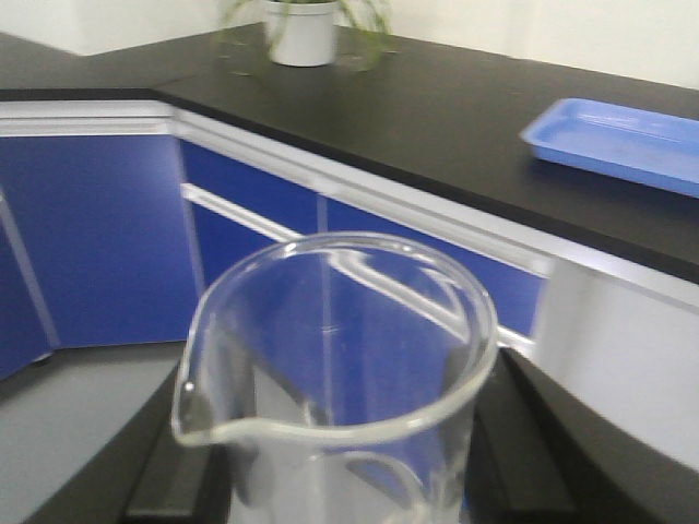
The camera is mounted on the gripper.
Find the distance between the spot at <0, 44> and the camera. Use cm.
133.2 cm
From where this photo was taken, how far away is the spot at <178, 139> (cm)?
111.7 cm
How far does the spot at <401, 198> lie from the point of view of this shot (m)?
0.787 m
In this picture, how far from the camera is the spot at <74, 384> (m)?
1.374 m
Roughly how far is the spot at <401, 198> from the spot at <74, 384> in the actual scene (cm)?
105.4 cm
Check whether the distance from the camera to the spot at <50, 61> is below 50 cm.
nope
